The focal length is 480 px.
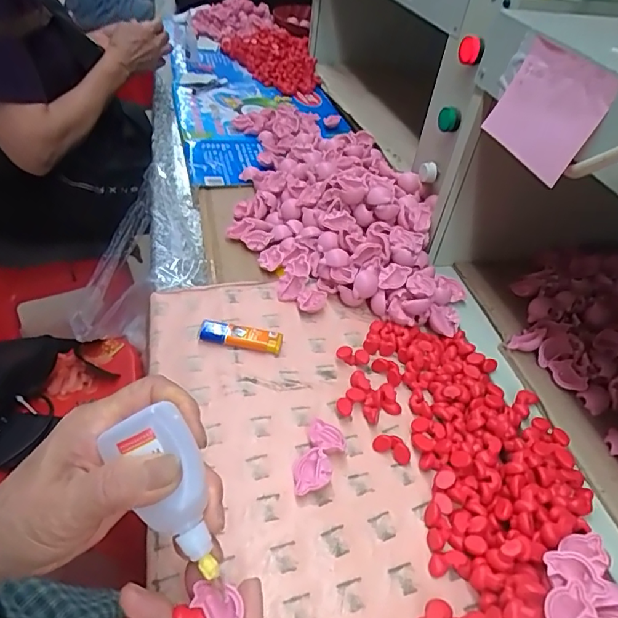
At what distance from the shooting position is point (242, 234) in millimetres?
593

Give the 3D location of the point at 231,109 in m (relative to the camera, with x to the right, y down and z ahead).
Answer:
(-0.147, -0.380, 0.919)

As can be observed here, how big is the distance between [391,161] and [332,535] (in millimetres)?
586

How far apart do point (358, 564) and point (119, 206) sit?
82.1cm

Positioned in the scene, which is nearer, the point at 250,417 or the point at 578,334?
the point at 250,417

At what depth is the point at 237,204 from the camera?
647 millimetres

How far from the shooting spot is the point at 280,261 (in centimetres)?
56.3

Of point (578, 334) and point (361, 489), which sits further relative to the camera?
point (578, 334)

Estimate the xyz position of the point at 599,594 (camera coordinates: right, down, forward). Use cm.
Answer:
(18.1, 17.8, 30.2)

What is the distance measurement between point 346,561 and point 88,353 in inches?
22.63

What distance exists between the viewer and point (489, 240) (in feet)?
1.926

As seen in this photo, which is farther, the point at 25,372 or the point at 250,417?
the point at 25,372

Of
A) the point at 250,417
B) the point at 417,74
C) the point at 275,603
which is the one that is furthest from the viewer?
the point at 417,74

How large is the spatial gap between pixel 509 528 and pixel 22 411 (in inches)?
24.35

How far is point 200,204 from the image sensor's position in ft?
2.188

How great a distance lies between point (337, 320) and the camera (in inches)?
20.36

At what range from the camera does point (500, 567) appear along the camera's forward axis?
32.2cm

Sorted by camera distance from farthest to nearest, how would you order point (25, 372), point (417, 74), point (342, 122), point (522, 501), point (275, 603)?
point (342, 122), point (417, 74), point (25, 372), point (522, 501), point (275, 603)

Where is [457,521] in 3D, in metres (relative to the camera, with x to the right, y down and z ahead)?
(0.110, 0.157, 0.359)

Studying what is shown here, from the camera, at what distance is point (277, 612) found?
12.19 inches

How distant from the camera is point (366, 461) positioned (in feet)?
1.303

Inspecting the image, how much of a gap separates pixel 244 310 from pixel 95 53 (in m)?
0.753

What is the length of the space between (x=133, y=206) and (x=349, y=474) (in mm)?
584
